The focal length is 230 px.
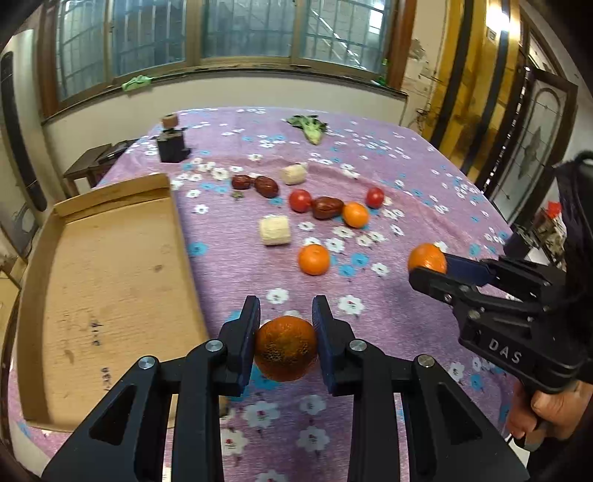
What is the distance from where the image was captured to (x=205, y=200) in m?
0.310

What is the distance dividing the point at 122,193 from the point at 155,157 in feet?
0.578

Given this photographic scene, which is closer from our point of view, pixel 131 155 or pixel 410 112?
pixel 131 155

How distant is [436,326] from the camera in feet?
0.655

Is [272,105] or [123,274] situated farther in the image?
[272,105]

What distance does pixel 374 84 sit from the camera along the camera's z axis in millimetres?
1103

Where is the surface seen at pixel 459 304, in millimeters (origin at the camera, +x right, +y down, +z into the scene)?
(102, 36, 102)

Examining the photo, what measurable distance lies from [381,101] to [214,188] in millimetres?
1421

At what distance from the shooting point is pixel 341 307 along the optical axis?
0.695 feet

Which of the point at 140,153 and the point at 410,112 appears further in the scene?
the point at 410,112

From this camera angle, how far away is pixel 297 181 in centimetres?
34.4

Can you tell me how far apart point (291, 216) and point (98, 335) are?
0.875 feet

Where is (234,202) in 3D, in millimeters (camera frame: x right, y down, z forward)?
(-72, -57, 311)

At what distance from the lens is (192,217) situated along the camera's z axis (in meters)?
0.283

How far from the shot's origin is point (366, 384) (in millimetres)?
57

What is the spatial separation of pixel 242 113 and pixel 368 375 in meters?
0.724

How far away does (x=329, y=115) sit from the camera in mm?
672
